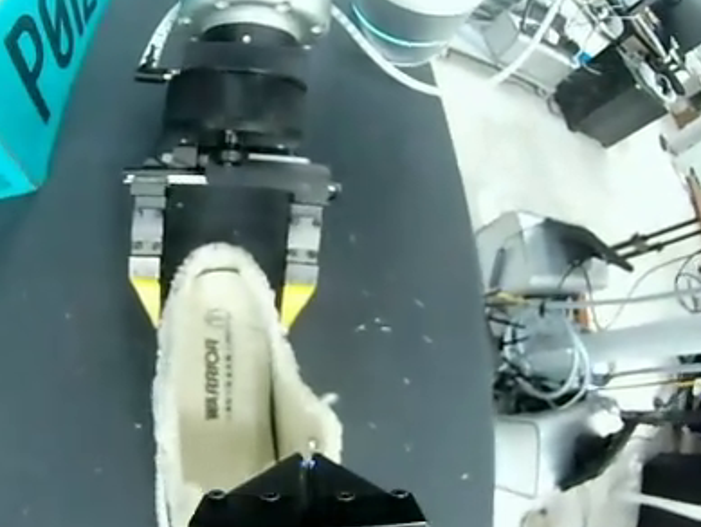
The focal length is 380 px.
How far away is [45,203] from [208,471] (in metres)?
0.24

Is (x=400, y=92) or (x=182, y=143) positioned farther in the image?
(x=400, y=92)

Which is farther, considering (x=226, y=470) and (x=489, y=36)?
(x=489, y=36)

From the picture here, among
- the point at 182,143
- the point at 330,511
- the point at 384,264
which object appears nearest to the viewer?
the point at 330,511

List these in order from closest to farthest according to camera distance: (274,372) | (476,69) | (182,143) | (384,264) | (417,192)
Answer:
1. (182,143)
2. (274,372)
3. (384,264)
4. (417,192)
5. (476,69)

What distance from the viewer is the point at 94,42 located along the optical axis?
0.918 feet

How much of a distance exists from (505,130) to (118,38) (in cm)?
168.7

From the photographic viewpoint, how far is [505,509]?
1.09m

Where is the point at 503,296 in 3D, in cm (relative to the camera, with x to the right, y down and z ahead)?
(43.3, 8.1, 101.4)

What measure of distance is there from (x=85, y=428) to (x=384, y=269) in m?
0.26

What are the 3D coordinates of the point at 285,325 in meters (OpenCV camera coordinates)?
(-0.042, 0.040, 0.241)

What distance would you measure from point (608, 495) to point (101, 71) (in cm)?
226.3

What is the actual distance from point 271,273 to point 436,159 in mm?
210

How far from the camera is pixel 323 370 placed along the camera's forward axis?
0.881ft

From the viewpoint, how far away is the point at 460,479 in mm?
284

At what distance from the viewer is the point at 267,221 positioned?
0.29 meters

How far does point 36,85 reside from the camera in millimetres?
198

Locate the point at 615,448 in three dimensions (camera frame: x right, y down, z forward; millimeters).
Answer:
(679, 414, 696)

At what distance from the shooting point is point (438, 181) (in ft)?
1.20

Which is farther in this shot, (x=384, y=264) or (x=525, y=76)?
(x=525, y=76)

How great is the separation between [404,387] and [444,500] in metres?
0.11

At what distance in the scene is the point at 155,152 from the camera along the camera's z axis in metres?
0.27

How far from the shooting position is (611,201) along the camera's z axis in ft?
6.25
